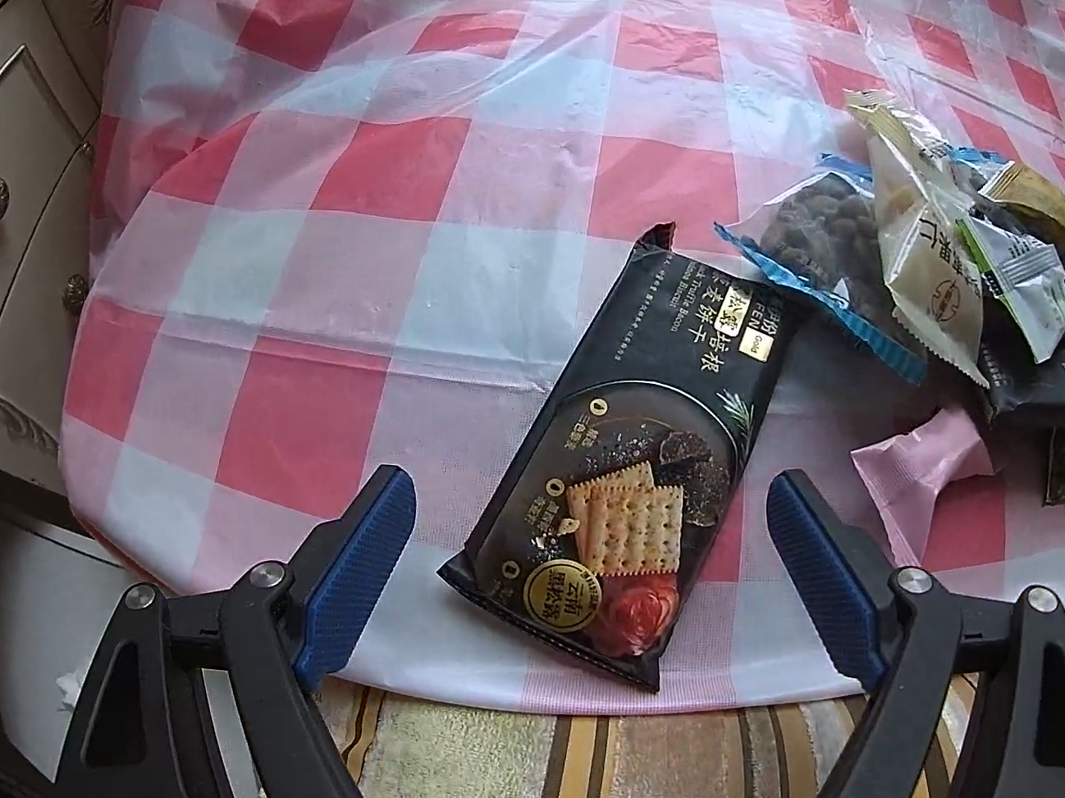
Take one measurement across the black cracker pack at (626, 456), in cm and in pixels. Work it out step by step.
Real size ≈ 5.7 cm
Endpoints: (534, 420), (732, 498)
Size in the image = √((732 - 534)² + (498 - 420)²) = 213 px
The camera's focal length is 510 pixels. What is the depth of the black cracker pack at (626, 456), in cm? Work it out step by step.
Distance from the camera = focal length × real size / size in the image = 510 × 5.7 / 213 = 13.6 cm
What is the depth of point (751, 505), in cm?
13.8
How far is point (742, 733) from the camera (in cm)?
9.7
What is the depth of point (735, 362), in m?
0.143
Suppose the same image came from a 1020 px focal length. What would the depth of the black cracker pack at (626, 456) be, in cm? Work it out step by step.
Distance from the camera = focal length × real size / size in the image = 1020 × 5.7 / 213 = 27.3 cm
